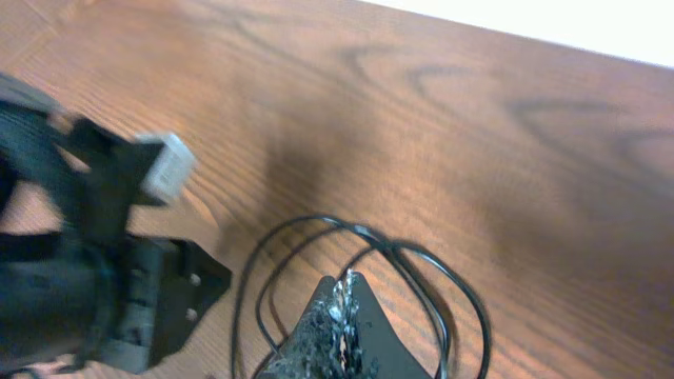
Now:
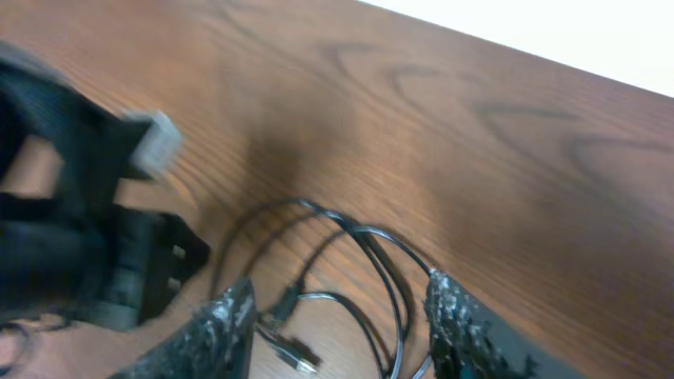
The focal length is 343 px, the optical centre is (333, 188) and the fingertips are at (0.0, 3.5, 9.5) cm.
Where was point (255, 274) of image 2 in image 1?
[277, 295]
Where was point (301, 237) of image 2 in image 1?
[326, 254]
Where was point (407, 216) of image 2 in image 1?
[439, 228]
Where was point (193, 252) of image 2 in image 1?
[210, 278]
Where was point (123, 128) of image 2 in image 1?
[134, 152]
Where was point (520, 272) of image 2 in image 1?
[571, 286]
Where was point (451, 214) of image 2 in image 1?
[487, 223]
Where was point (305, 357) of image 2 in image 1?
out of view
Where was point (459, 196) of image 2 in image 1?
[496, 203]
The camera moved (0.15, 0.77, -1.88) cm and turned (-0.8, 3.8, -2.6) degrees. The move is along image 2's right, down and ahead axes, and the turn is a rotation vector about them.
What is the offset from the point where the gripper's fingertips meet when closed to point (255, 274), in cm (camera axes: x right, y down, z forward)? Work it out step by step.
Same point in image 1: (277, 295)
Lens distortion: small
Corrected for the turn = (277, 295) rotated by (0.8, -3.8, 2.6) degrees = (249, 288)
Shift in y = 288 - 274 = 14 px
Pixels from centre = 288 - 188 = 100 px
Depth = (focal length × move down - pixels from centre × move ahead) / shift = (343 × 0.77 - 100 × (-1.88)) / 14 = (264.11 - (-188)) / 14 = 452.11 / 14 = 32.3 cm
Right of the camera = (x - centre x) × depth / focal length = (255 - 333) × 32.3 / 343 = -7.3 cm
Down from the camera = (y - centre y) × depth / focal length = (274 - 188) × 32.3 / 343 = 8.1 cm
Offset = (right, down, depth) - fingertips = (-7.3, 8.1, 32.3) - (0.0, 3.5, 9.5) = (-7.3, 4.6, 22.8) cm
Would closing now pinch that exact spot? no
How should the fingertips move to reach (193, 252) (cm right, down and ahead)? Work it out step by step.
Same point in image 1: (210, 278)
Lens distortion: small
Corrected for the turn = (210, 278) rotated by (0.8, -3.8, 2.6) degrees = (180, 269)
Shift in y = 269 - 252 = 17 px
Pixels from centre = 269 - 188 = 81 px
Depth = (focal length × move down - pixels from centre × move ahead) / shift = (343 × 0.77 - 81 × (-1.88)) / 17 = (264.11 - (-152.28)) / 17 = 416.39 / 17 = 24.5 cm
Right of the camera = (x - centre x) × depth / focal length = (193 - 333) × 24.5 / 343 = -10.0 cm
Down from the camera = (y - centre y) × depth / focal length = (252 - 188) × 24.5 / 343 = 4.6 cm
Offset = (right, down, depth) - fingertips = (-10.0, 4.6, 24.5) - (0.0, 3.5, 9.5) = (-10.0, 1.1, 15.0) cm
Would closing now pinch that exact spot? no
